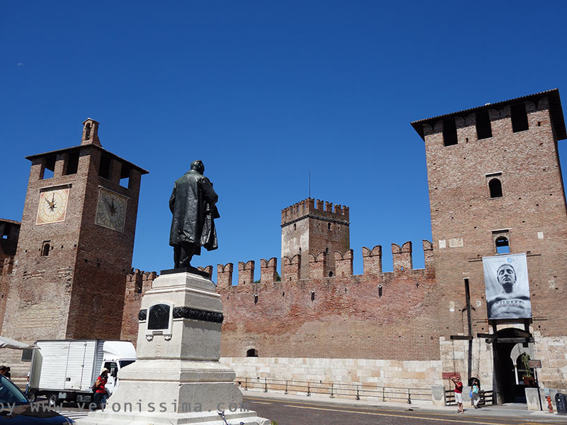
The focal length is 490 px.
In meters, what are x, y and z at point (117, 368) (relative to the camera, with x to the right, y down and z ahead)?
(-5.34, 5.03, 15.85)

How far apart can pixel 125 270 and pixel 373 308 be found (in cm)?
1478

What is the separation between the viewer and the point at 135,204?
29010mm

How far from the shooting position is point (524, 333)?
656 inches

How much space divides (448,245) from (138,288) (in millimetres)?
17113

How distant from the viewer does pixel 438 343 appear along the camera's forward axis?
1815cm

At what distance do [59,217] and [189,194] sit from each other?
2185cm

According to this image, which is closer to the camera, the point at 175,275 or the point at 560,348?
the point at 175,275

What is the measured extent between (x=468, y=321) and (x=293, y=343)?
7877 millimetres

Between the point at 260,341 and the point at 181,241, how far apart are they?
16.9 meters

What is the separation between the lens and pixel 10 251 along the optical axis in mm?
33687

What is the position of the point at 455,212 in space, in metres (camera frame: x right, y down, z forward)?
(6.72, -0.01, 19.11)

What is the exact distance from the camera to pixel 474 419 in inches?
482

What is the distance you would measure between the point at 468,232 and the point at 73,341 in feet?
48.6

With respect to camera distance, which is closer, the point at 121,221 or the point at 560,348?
the point at 560,348

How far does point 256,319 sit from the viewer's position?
23.5 metres

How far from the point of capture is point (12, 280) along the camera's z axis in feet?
88.3

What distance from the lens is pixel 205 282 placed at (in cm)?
699

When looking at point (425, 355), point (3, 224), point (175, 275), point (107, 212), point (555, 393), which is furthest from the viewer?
point (3, 224)

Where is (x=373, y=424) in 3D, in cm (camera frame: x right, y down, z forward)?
(206, 484, 1117)

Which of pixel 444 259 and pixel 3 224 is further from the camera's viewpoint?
pixel 3 224

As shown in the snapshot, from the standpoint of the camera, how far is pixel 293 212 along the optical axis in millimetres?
46086

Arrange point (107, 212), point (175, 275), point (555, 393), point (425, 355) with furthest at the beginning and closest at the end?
point (107, 212) → point (425, 355) → point (555, 393) → point (175, 275)
